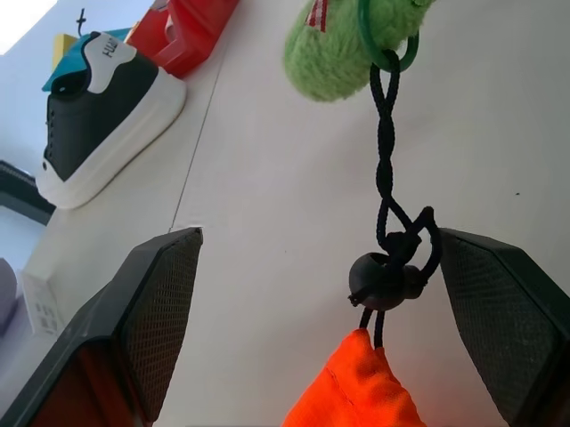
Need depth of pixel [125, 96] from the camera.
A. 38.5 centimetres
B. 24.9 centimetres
A
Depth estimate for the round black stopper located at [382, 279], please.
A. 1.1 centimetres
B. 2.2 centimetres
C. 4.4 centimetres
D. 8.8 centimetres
D
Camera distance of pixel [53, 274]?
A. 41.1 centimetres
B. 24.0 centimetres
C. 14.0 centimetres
A
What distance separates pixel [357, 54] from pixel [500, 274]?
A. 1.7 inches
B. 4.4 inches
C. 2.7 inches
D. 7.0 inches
C
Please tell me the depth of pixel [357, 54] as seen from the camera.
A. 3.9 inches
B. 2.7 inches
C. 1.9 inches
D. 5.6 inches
A
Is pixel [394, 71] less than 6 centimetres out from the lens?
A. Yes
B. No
B
